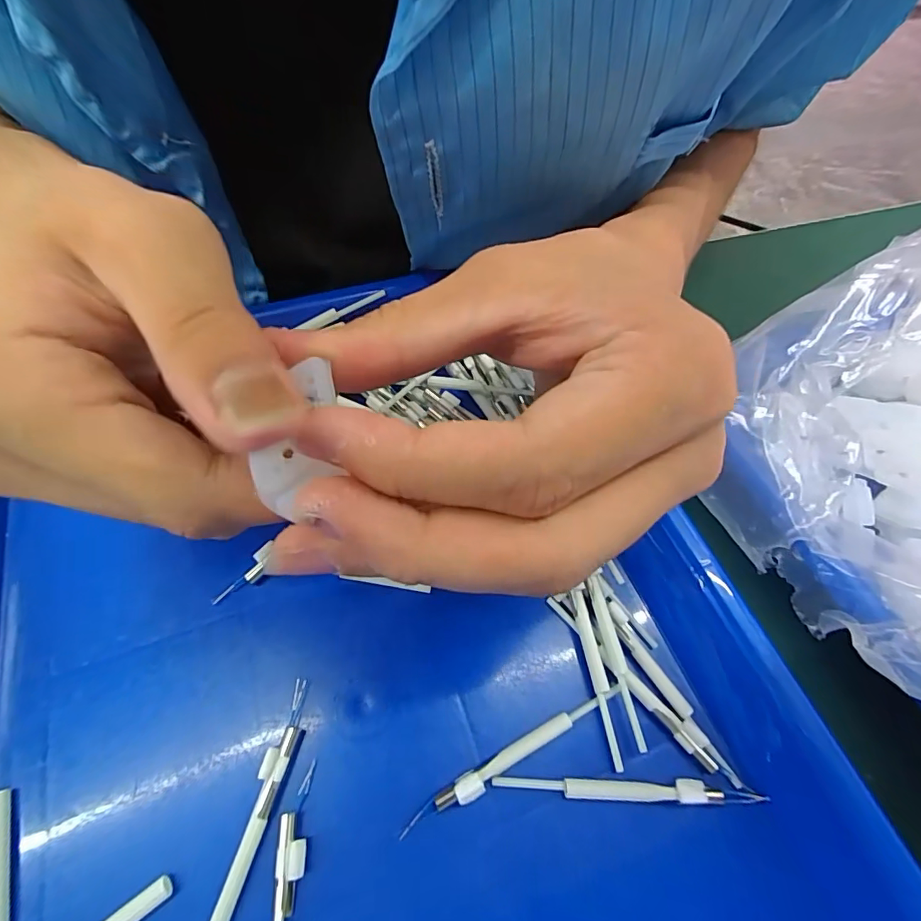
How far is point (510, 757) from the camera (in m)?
0.146
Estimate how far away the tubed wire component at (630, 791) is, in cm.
14.8
